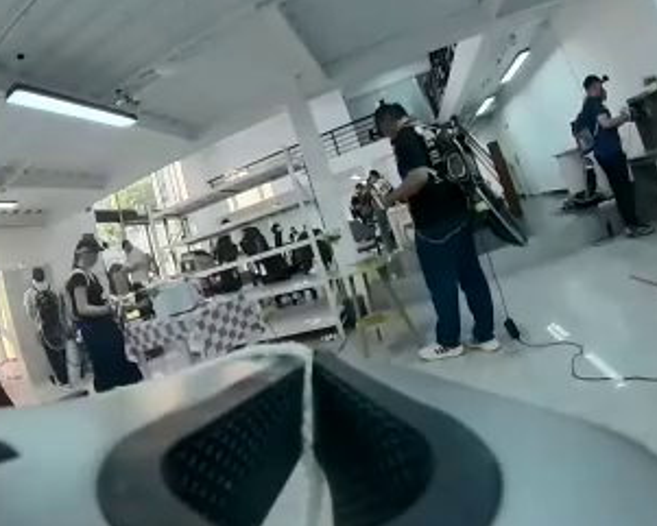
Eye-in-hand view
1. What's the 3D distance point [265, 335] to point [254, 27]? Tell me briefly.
The distance from point [265, 335] to point [254, 27] is 2.70 metres.
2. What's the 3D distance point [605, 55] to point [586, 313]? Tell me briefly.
The distance from point [605, 55] to point [586, 313] is 3.12 metres.
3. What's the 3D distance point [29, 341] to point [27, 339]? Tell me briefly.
The distance from point [29, 341] to point [27, 339] is 0.05 metres.
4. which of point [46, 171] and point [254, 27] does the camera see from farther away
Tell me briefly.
Out of point [46, 171] and point [254, 27], the one further from the camera is point [46, 171].
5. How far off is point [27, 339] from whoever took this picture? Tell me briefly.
Point [27, 339] sits 4.02 metres from the camera.
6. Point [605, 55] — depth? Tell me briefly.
Looking through the camera, point [605, 55] is about 2.70 metres away.
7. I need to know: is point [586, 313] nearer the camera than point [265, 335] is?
yes
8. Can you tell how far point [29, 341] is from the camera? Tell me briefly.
Point [29, 341] has a depth from the camera of 4.05 metres.
